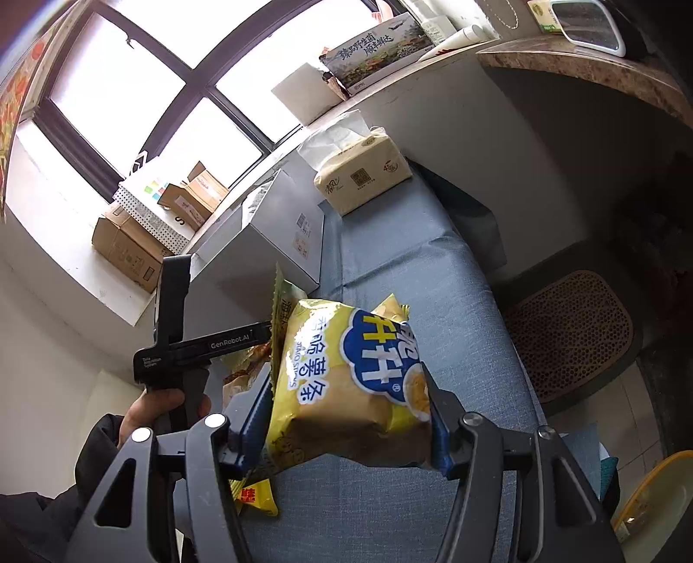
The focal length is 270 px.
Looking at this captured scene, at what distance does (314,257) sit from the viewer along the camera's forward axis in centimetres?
36.6

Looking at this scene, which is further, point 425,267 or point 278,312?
point 425,267

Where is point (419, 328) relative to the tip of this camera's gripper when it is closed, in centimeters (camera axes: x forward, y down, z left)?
(7.8, -1.4, -6.1)

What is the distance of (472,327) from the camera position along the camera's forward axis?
0.576ft

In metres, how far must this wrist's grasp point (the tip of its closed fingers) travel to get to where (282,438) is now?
0.06

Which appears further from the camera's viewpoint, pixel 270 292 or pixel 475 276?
pixel 270 292

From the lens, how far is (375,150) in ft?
1.09

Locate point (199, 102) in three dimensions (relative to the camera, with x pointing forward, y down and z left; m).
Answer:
(0.756, -0.814, 0.586)

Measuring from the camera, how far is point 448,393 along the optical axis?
0.296 ft

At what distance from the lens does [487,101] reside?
0.35 meters

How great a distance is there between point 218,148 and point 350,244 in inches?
38.60

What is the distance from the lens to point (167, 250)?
2.965 ft

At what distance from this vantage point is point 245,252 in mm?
295

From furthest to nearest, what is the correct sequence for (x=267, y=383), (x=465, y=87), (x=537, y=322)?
1. (x=537, y=322)
2. (x=465, y=87)
3. (x=267, y=383)

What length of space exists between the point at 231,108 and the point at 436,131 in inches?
33.08

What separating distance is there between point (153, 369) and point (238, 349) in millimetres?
77

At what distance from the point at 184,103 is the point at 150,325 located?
92.7 cm

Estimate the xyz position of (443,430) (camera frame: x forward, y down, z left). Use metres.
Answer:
(0.072, 0.041, -0.032)

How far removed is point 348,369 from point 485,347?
123mm

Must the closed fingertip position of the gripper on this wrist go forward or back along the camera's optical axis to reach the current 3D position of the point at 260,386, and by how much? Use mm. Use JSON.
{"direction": "back", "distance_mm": 33}

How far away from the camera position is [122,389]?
1005mm

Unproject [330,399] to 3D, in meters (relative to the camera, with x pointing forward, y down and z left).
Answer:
(0.079, 0.031, 0.003)

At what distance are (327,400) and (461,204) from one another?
22.26 inches

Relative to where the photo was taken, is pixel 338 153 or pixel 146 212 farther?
pixel 146 212

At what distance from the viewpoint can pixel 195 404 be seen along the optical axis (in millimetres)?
195

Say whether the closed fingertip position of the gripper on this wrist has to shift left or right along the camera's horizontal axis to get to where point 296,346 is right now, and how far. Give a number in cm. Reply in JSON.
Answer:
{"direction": "left", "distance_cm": 1.8}

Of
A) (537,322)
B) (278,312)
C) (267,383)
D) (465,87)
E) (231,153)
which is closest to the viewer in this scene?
(267,383)
